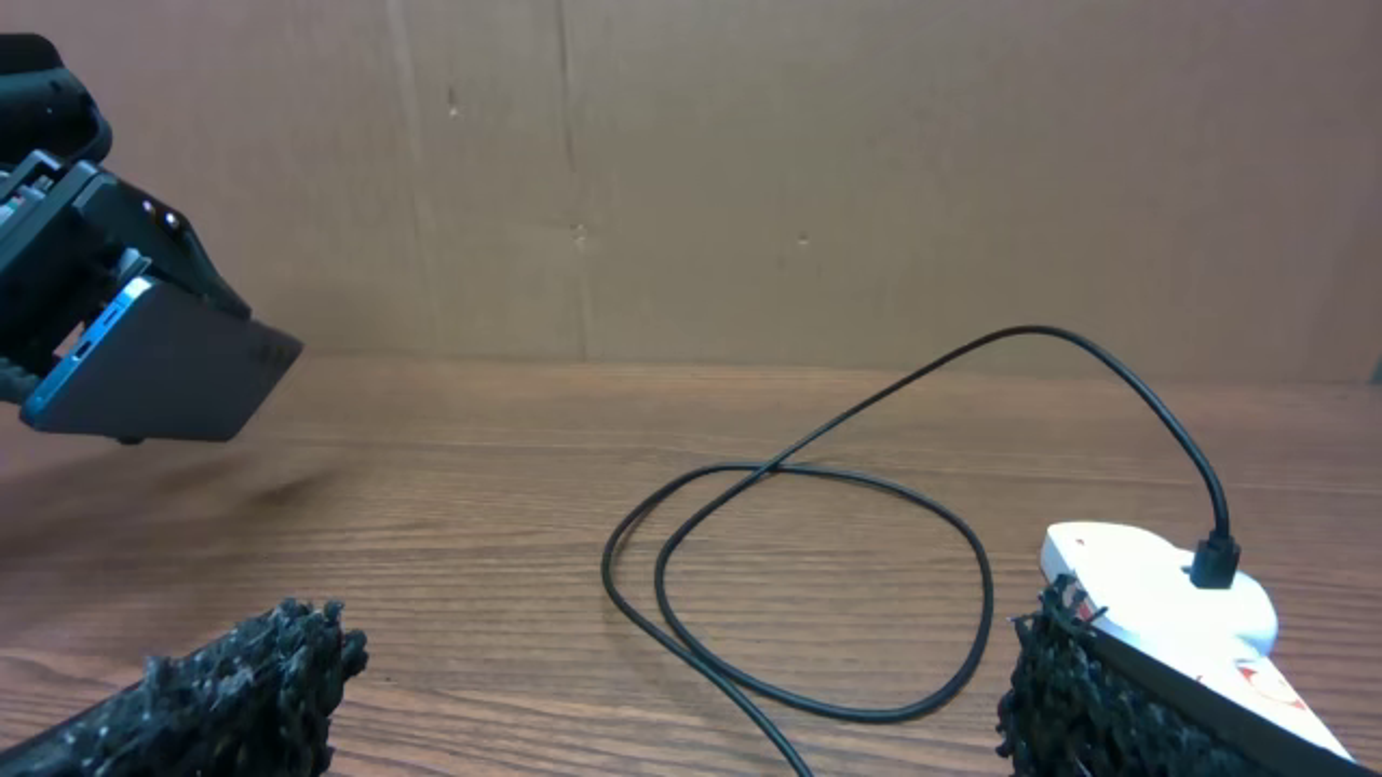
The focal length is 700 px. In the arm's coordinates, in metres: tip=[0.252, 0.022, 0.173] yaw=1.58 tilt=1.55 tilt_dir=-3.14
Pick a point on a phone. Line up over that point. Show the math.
Phone: pixel (169, 370)
Where the gripper would land: below the image
Error right in the image ≈ -0.246 m
Error up in the image ≈ 0.229 m
Image right, in the arm's axes = (cos(yaw), sin(yaw)) = (cos(1.58), sin(1.58)) = (-0.009, 1.000)
Image up, in the arm's axes = (-sin(yaw), cos(yaw)) = (-1.000, -0.009)
Move = error right × image right + error up × image up = -0.246 × (-0.009, 1.000) + 0.229 × (-1.000, -0.009) = (-0.227, -0.248) m
Target = tip + move = (0.252, 0.022) + (-0.227, -0.248) = (0.025, -0.226) m
Length of the move = √((-0.227)² + (-0.248)²) = 0.336 m
Lined up to begin with (within 0.02 m)? 0.336 ≥ 0.02, so no
